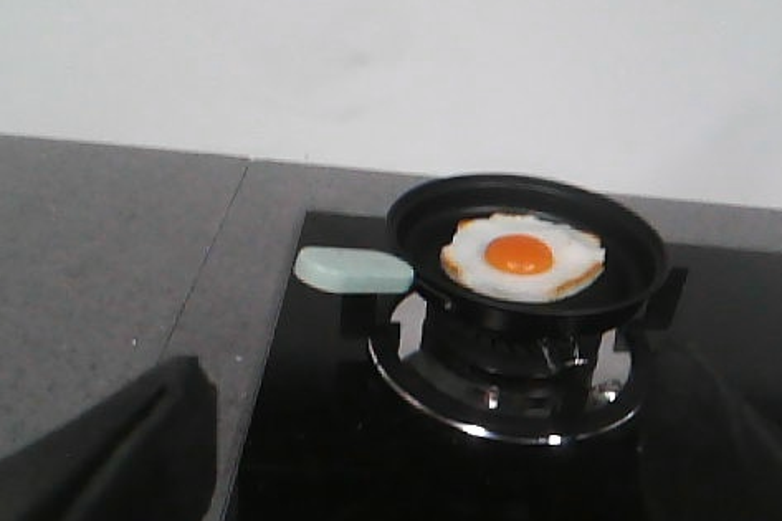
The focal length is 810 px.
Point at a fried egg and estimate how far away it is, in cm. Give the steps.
Pixel: (510, 257)
Edge pixels: (447, 245), (600, 271)
Span in pixels = √((600 − 447)² + (271 − 245)²) = 155 px
Actual span ≈ 9.3 cm
Depth = focal length × actual span / span in pixels = 810 × 9.3 / 155 = 48.6 cm
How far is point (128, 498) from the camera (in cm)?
8.3
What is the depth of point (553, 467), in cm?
43.1
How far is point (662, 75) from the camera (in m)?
0.71
